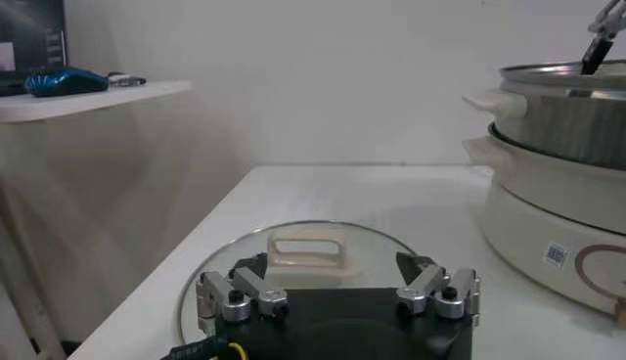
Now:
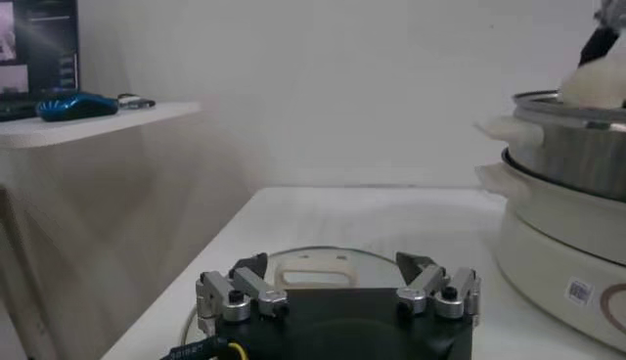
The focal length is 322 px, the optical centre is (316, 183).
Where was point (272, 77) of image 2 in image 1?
[264, 55]
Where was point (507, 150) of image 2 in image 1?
[493, 123]
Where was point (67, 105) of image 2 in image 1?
[57, 80]
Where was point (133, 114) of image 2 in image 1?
[124, 91]
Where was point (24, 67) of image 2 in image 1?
[10, 44]
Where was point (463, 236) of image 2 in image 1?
[451, 210]
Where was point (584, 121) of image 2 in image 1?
[567, 90]
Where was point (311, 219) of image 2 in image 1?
[304, 196]
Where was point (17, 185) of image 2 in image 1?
[8, 167]
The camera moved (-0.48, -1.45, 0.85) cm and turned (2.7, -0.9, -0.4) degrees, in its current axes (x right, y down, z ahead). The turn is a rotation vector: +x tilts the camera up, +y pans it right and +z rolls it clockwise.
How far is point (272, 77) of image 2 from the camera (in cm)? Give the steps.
Match in image 1: (264, 55)
Lens distortion: small
Corrected for the turn = (264, 55) rotated by (-2.7, 0.9, 0.4) degrees = (271, 72)
Shift in y = 72 − 77 = -5 px, too small to triangulate
Depth by eye ≈ 70.3 cm
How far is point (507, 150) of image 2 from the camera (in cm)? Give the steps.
Match in image 1: (493, 123)
Lens distortion: small
Corrected for the turn = (493, 123) rotated by (-2.7, 0.9, 0.4) degrees = (499, 139)
Shift in y = 139 − 150 = -11 px
Pixels from centre = 139 − 183 = -44 px
Depth = (focal length × move down − pixels from centre × move ahead) / shift = (322 × (-1.45) − (-44) × 0.85) / (-11) = (-466.9 − (-37.4)) / (-11) = -429.5 / (-11) = 39.0 cm
